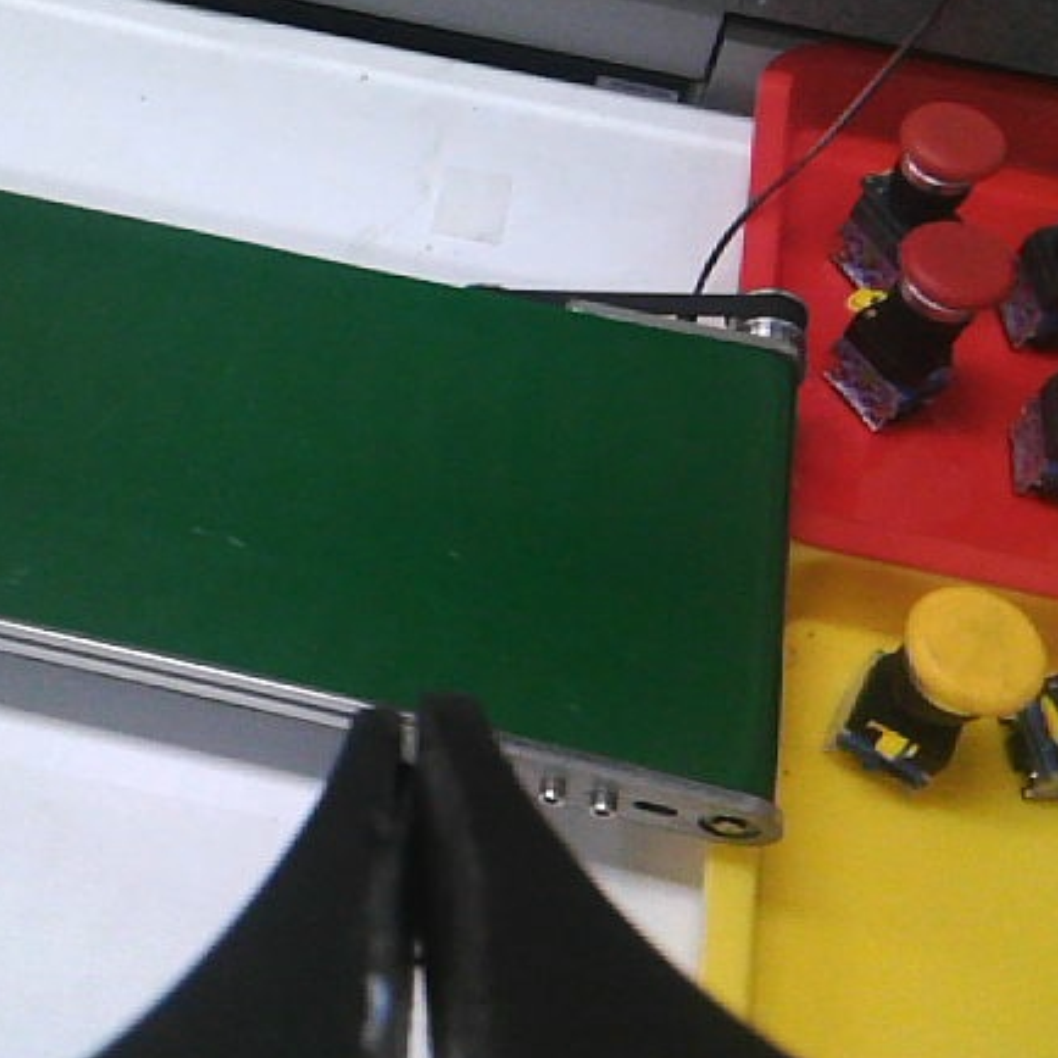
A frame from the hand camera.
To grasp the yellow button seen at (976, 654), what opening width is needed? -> Approximately 0.036 m
